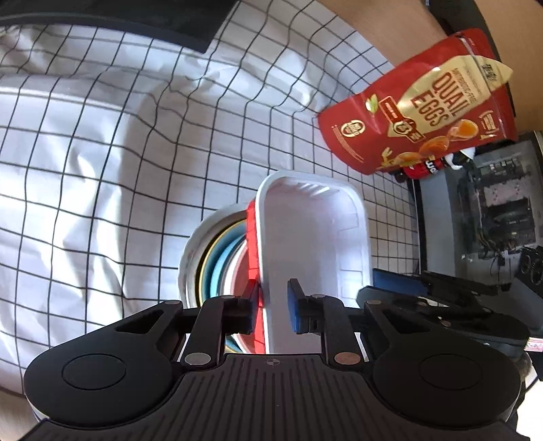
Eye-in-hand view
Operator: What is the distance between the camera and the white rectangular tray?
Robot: Around 20 cm.
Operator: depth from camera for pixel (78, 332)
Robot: Around 20 cm.
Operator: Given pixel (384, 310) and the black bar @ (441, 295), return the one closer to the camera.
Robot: Pixel (384, 310).
